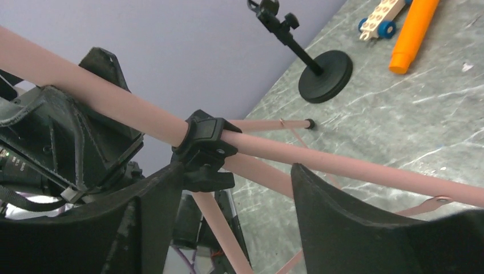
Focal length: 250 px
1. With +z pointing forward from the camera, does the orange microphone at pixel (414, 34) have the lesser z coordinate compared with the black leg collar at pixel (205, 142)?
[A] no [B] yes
[A] no
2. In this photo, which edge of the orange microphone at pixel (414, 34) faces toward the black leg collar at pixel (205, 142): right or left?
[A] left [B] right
[A] left
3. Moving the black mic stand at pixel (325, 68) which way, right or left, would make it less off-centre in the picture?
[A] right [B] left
[B] left
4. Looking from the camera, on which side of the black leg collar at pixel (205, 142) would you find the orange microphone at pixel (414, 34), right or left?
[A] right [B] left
[A] right
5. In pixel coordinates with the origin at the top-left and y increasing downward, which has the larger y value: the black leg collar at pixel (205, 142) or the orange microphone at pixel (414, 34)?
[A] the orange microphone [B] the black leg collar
[B] the black leg collar
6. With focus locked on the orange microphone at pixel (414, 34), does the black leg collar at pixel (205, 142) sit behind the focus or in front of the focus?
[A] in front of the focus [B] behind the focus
[A] in front of the focus
